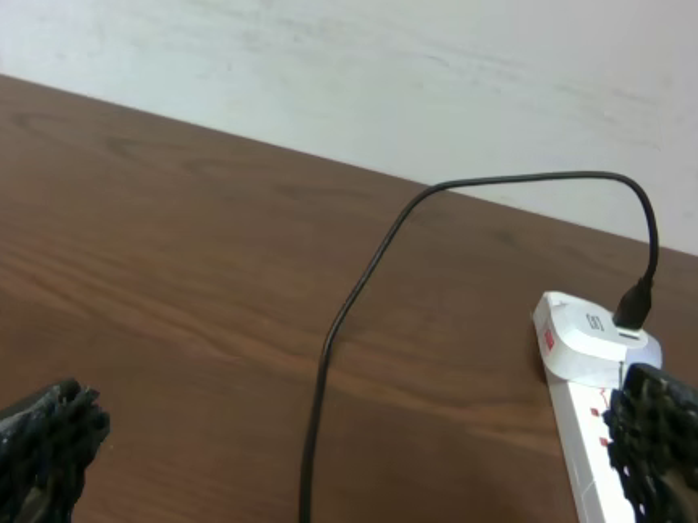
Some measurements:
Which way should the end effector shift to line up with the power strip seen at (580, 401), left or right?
Right!

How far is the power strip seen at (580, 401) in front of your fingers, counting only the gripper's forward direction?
The power strip seen at (580, 401) is 176 millimeters ahead.

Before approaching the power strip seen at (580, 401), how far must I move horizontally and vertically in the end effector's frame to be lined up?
The sideways and vertical offset from the gripper's axis to the power strip seen at (580, 401) is 146 millimeters right and 157 millimeters down.

